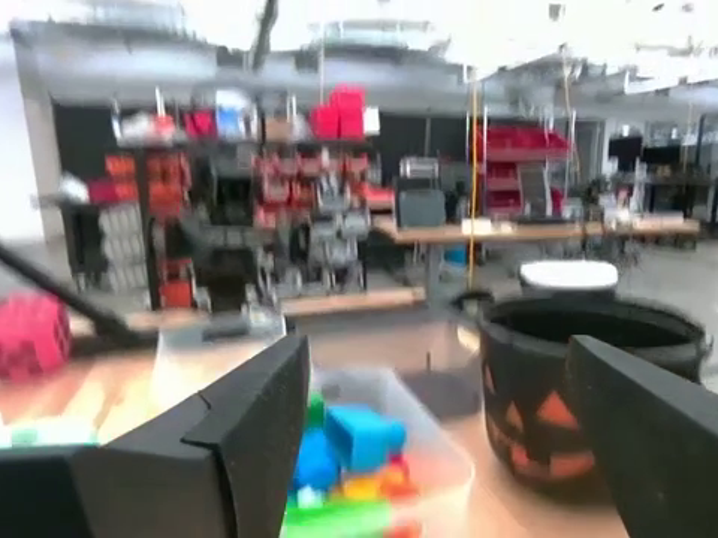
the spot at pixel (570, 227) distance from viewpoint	242.2cm.
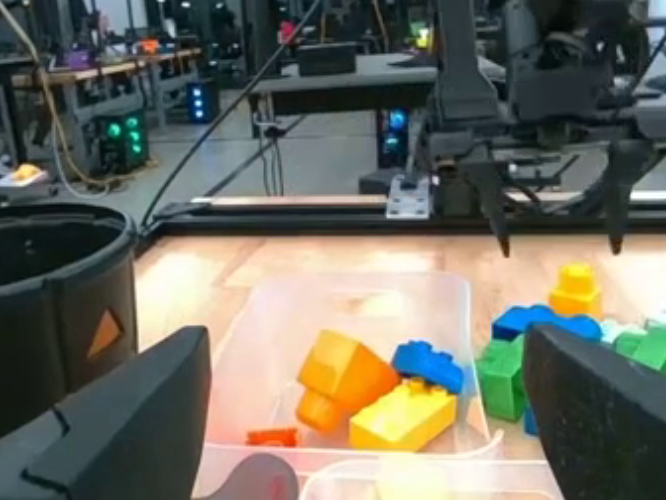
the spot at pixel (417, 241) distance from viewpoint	74.9cm.
